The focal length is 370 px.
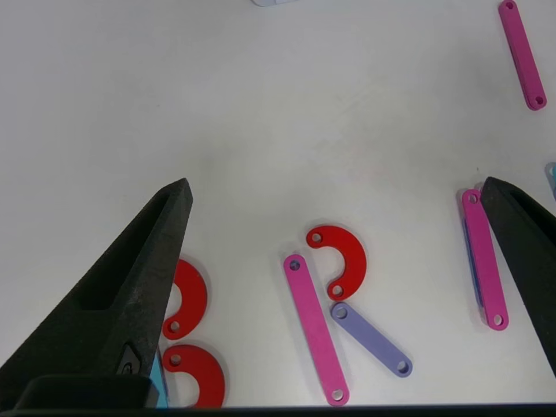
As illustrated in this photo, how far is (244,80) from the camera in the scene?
369 mm

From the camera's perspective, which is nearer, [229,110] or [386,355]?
[386,355]

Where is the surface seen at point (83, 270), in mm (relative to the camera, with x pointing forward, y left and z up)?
(336, 166, -53)

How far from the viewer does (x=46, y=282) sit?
0.334 m

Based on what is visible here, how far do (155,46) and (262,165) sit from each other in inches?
6.37

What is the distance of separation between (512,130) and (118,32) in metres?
0.409

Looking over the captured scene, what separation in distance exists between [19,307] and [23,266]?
1.34 inches

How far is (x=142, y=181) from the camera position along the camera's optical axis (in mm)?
350

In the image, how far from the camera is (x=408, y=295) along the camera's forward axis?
1.090ft

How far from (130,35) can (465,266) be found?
1.297 feet

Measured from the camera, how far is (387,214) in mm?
345

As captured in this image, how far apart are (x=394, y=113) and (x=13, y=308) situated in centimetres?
38.2

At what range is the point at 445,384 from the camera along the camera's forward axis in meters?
0.319

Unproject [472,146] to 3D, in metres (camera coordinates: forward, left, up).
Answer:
(0.359, -0.196, 0.063)

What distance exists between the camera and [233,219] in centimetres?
34.3

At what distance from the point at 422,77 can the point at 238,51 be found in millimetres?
189

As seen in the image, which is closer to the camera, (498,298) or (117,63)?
(498,298)

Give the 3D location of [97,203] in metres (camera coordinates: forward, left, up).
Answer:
(0.346, 0.160, 0.005)

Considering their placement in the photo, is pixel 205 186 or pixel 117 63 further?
pixel 117 63

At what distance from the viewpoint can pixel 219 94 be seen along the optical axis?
0.366m

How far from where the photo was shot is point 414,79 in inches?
14.61
